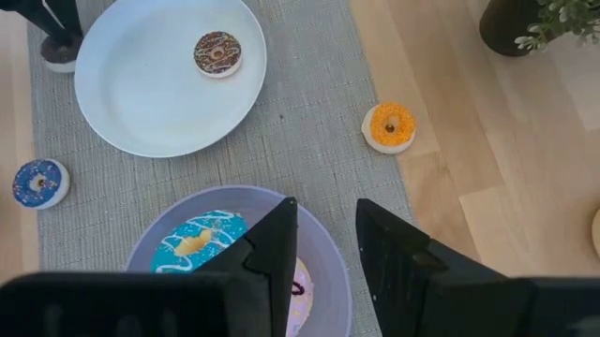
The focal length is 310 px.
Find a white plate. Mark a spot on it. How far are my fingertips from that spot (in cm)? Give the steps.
Where the fingertips would meet: pixel (329, 221), depth: about 10.9 cm
White plate: pixel (161, 110), depth: about 32.1 cm
Ahead = object depth - fingertip depth = 32.1 - 10.9 = 21.2 cm
Right of the fingertips: about -15.8 cm
Down from the fingertips: about -8.1 cm
Straight-line distance = sqrt(ahead^2 + right^2 + down^2) = sqrt(21.2^2 + (-15.8)^2 + (-8.1)^2) = 27.7 cm
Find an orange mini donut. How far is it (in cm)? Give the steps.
Location: (388, 127)
Opposite edges: (371, 109), (408, 146)
Size in pixels = sqrt((408 - 371)^2 + (146 - 109)^2) = 52 px
True size: about 5.1 cm
Depth = focal length * true size / size in pixels = 310 * 5.1 / 52 = 30.4 cm
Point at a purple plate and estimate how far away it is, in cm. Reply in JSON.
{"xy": [248, 200], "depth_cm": 28.5}
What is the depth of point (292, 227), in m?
0.089
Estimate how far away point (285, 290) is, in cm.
8.1
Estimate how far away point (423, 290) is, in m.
0.061
